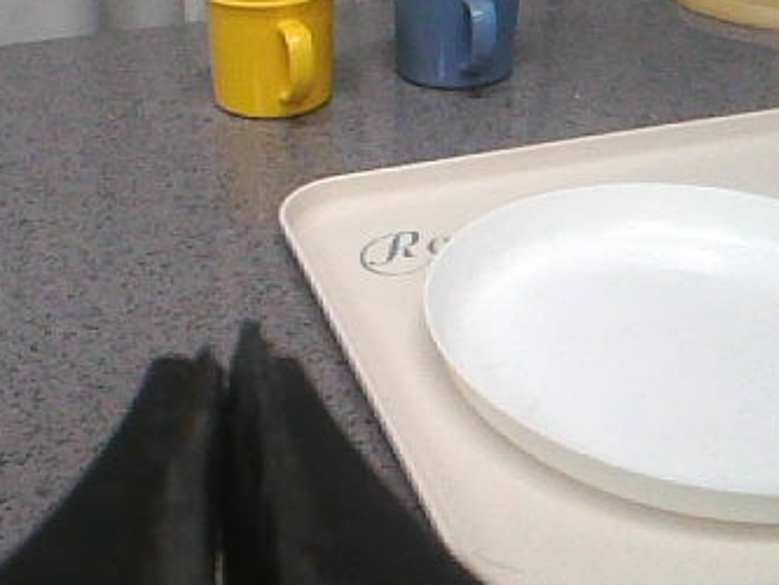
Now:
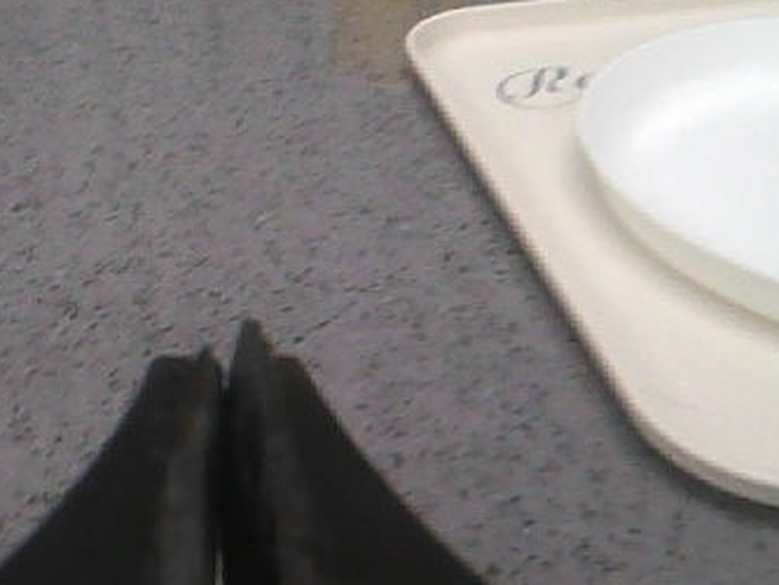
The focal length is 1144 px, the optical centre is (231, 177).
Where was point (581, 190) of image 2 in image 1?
[430, 359]
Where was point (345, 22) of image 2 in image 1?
[226, 188]
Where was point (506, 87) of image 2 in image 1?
[367, 254]
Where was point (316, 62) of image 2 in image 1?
[200, 231]
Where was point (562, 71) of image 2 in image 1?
[416, 235]
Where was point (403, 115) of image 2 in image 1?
[277, 286]
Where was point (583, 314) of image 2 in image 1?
[425, 491]
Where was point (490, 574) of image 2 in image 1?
out of view
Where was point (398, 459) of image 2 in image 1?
out of view
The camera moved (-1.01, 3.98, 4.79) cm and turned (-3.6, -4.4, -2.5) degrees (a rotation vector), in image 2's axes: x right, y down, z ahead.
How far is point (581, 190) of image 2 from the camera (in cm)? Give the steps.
In image 1: (430, 359)
Lens distortion: small
Without the rotation = (430, 359) rotated by (3.6, 4.4, 2.5) degrees = (513, 299)
Shift in y = 299 − 190 = 109 px
Pixels from centre = 299 − 177 = 122 px
Depth = (focal length × move down − pixels from centre × move ahead) / shift = (1144 × 3.98 − 122 × 4.79) / 109 = (4553.12 − 584.38) / 109 = 3968.74 / 109 = 36.4 cm
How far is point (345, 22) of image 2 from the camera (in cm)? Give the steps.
In image 1: (226, 188)
Lens distortion: small
Without the rotation = (226, 188) rotated by (3.6, 4.4, 2.5) degrees = (315, 118)
Shift in y = 118 − 22 = 96 px
Pixels from centre = 118 − 177 = -59 px
Depth = (focal length × move down − pixels from centre × move ahead) / shift = (1144 × 3.98 − (-59) × 4.79) / 96 = (4553.12 − (-282.61)) / 96 = 4835.73 / 96 = 50.4 cm
